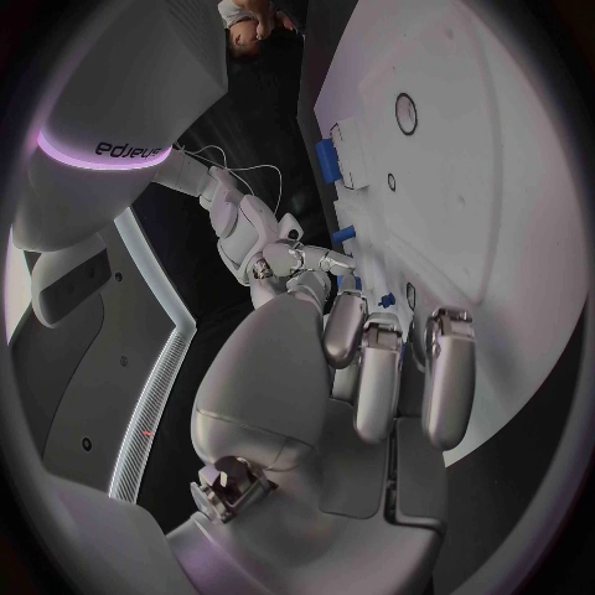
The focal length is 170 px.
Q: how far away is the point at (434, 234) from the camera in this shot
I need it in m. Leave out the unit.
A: 0.081
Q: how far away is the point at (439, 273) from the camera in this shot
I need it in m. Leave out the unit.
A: 0.094
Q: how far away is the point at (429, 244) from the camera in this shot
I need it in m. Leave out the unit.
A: 0.089
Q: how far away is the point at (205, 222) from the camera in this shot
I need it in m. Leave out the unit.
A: 1.204
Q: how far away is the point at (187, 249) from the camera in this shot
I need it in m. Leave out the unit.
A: 1.370
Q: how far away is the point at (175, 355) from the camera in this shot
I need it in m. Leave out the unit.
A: 1.431
